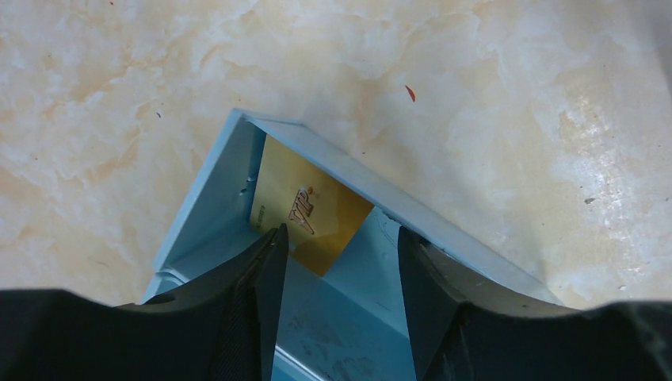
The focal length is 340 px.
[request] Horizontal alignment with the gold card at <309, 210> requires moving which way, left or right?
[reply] left
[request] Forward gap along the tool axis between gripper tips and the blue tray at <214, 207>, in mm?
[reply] 8
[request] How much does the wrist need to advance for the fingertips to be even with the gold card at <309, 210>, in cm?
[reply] 1.7
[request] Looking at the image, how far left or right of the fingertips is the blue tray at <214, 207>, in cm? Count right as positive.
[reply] -5.5
